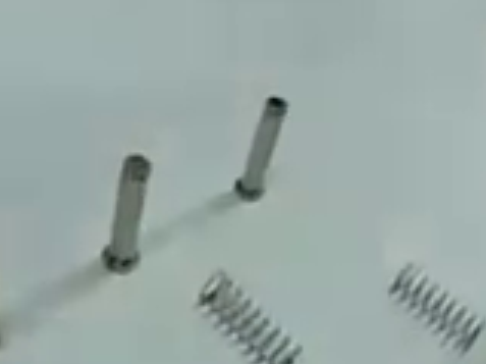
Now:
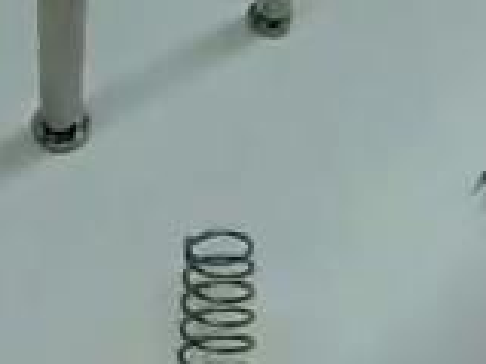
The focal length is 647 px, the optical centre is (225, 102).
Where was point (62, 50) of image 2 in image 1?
[131, 213]
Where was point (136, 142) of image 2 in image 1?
[167, 269]
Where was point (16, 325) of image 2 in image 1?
out of view
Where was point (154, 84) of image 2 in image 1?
[176, 232]
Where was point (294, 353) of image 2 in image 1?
out of view
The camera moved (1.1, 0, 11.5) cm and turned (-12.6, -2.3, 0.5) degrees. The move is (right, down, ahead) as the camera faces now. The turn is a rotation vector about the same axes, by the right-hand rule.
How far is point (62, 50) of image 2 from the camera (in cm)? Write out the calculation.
Match in image 1: (131, 213)
Lens distortion: small
With the camera's turn undone = (131, 213) rotated by (12.6, 2.3, -0.5) degrees = (159, 70)
Parallax in x = 159 - 62 = 97 px
Pixels from centre = 159 - 225 = -66 px
Depth = (focal length × move right - pixels from centre × move ahead) / parallax = (647 × 1.1 - (-66) × 11.5) / 97 = (711.7 - (-759)) / 97 = 1470.7 / 97 = 15.2 cm
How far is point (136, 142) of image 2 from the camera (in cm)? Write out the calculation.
Match in image 1: (167, 269)
Lens distortion: small
With the camera's turn undone = (167, 269) rotated by (12.6, 2.3, -0.5) degrees = (195, 123)
Parallax in x = 195 - 136 = 59 px
Pixels from centre = 195 - 225 = -30 px
Depth = (focal length × move right - pixels from centre × move ahead) / parallax = (647 × 1.1 - (-30) × 11.5) / 59 = (711.7 - (-345)) / 59 = 1056.7 / 59 = 17.9 cm
